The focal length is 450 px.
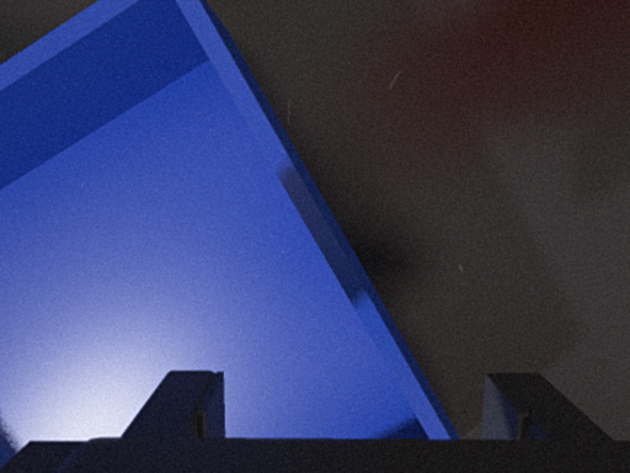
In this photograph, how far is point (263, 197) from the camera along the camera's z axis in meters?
0.19

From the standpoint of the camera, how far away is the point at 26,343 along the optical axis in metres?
0.20

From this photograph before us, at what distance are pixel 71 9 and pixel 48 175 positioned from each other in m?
0.07

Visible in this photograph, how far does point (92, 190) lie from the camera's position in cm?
18.7

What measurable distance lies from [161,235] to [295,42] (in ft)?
0.32

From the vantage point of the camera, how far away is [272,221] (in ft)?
0.61

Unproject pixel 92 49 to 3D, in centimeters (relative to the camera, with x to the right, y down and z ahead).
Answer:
(-6.2, -5.2, 12.4)

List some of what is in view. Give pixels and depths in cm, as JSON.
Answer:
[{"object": "bin", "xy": [177, 245], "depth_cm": 19.0}]

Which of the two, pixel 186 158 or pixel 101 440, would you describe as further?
pixel 186 158

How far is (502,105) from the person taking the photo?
181mm

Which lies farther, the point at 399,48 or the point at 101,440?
the point at 399,48

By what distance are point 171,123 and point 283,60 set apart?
52mm

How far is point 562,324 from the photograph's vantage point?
193mm

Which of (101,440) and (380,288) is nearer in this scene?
(101,440)

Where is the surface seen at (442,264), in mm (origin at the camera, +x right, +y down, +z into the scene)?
(54, 12, 191)

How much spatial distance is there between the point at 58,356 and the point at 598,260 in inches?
9.33

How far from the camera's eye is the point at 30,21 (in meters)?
0.18

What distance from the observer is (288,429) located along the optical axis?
20.1cm
